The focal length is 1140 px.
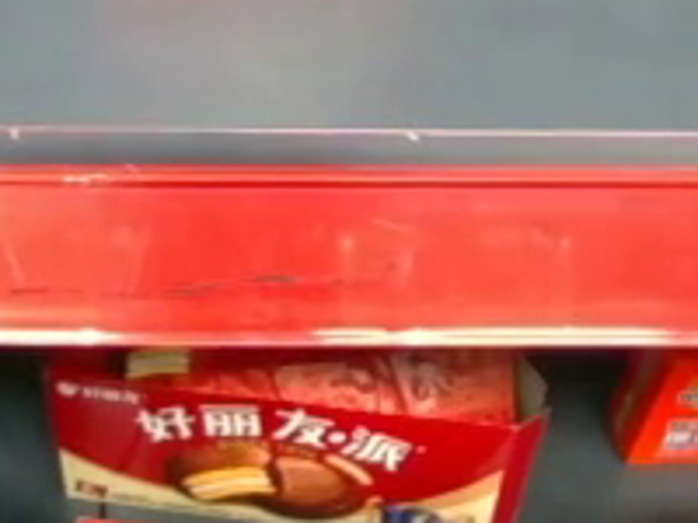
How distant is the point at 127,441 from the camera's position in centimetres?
62.1

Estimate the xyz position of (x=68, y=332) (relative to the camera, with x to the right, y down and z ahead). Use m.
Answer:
(-0.068, 0.017, 0.267)

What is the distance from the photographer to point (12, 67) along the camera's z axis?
0.271 metres

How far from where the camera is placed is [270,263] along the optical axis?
0.873 ft

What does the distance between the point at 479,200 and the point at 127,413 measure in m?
0.385

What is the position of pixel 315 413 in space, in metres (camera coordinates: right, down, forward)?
(-0.019, 0.079, 0.597)

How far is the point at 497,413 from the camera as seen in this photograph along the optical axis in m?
0.599

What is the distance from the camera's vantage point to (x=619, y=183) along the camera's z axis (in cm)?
26.8

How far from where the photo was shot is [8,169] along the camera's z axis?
0.828ft

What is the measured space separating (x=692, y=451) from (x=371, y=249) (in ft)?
1.616

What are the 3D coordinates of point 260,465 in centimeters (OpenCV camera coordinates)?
(-5.1, 11.1, 62.6)

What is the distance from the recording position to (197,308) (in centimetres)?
26.9

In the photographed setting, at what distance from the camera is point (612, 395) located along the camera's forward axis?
71.6 centimetres

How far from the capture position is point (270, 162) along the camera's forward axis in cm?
26.5

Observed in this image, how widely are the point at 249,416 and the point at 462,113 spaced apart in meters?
0.361

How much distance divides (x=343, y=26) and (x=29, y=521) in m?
0.442
